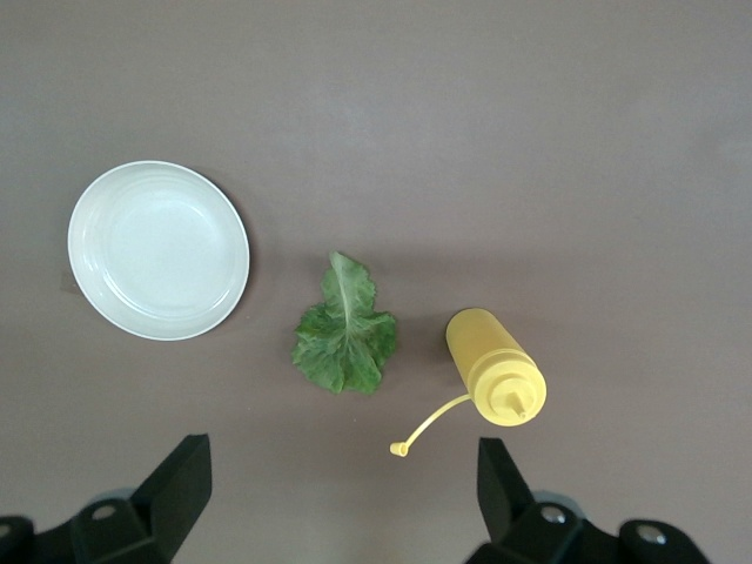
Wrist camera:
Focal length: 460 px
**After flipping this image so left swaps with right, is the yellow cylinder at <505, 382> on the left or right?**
left

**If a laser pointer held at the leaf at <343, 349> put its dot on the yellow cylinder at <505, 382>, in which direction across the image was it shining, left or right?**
right

